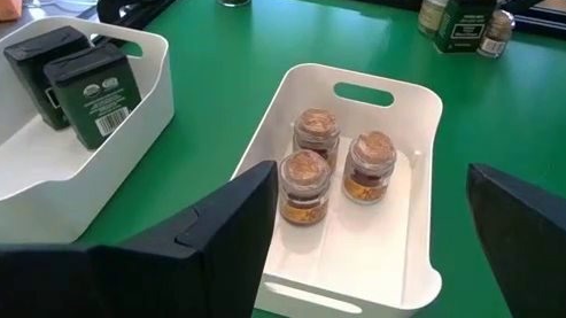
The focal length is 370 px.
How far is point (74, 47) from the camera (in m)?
0.328
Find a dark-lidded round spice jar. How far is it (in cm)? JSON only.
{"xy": [373, 155], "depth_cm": 29.5}
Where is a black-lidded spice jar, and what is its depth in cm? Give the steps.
Pixel: (317, 128)
Edge pixels: (294, 136), (338, 142)
Apparent size = √((338 - 294)² + (142 - 136)²) = 44 px
Actual size ≈ 3.8 cm
Depth = focal length · actual size / apparent size = 370 · 3.8 / 44 = 32.0 cm
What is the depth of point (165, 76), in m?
0.354
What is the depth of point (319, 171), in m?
0.278
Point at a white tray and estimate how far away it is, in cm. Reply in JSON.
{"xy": [347, 266], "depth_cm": 28.8}
